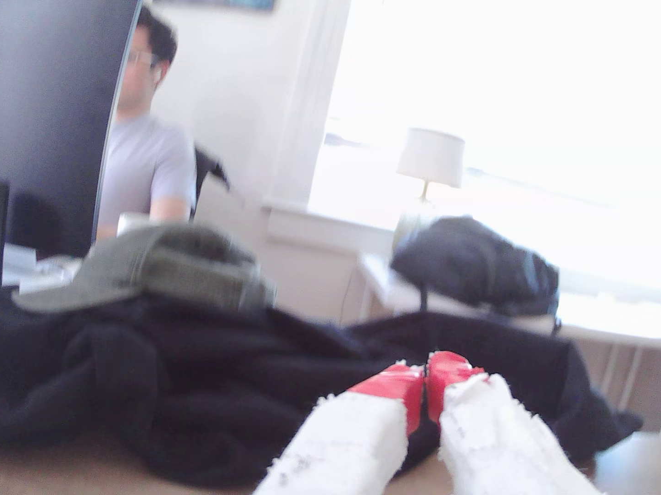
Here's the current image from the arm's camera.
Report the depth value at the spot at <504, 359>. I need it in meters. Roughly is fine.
0.6

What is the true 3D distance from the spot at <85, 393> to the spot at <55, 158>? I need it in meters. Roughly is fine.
0.4

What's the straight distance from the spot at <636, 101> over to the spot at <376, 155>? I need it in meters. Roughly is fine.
1.1

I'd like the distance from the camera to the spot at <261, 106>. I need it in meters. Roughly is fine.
1.9

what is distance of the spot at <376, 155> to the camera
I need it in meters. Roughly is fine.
2.0

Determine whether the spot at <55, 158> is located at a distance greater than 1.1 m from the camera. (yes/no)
No.

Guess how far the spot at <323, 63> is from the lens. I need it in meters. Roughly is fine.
1.9

